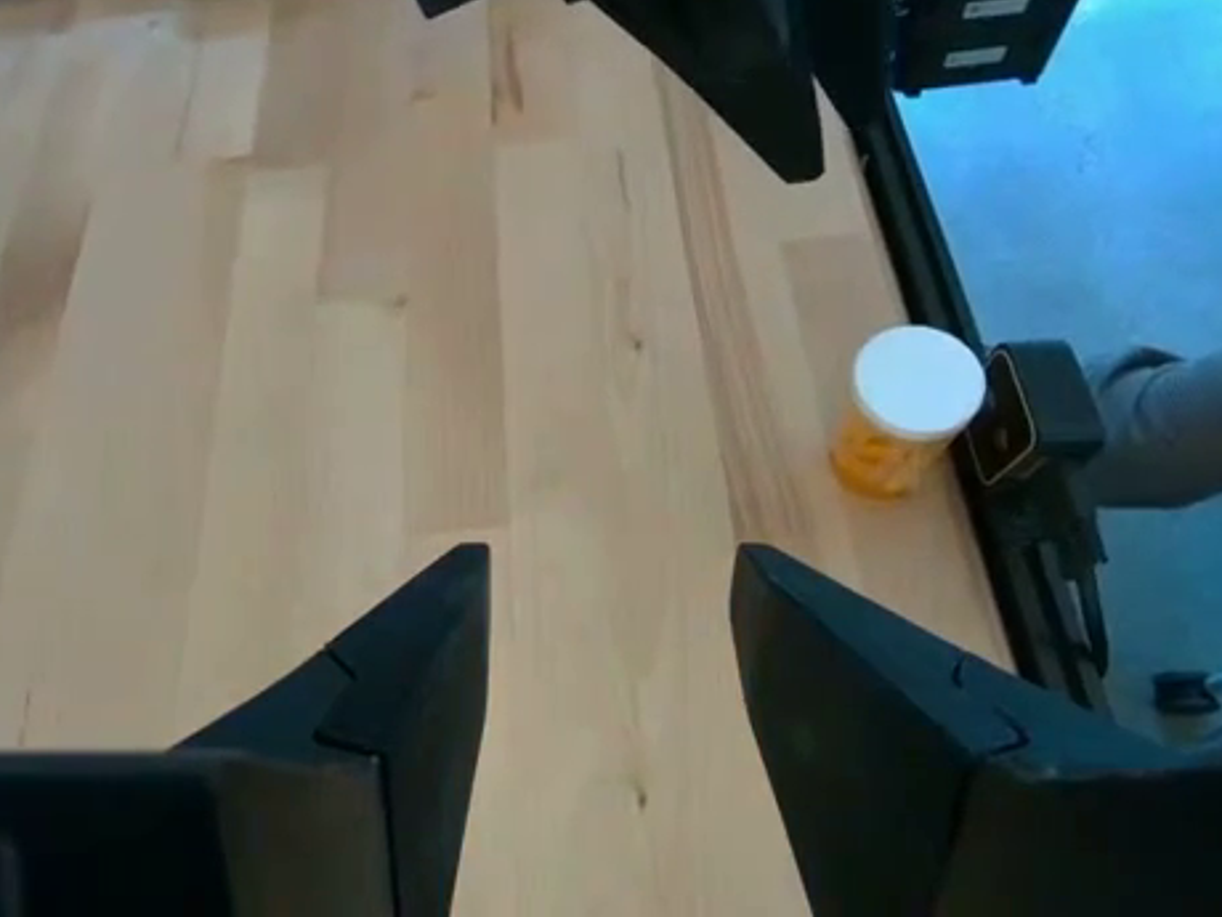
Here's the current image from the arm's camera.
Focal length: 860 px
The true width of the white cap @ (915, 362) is 46 millimetres.
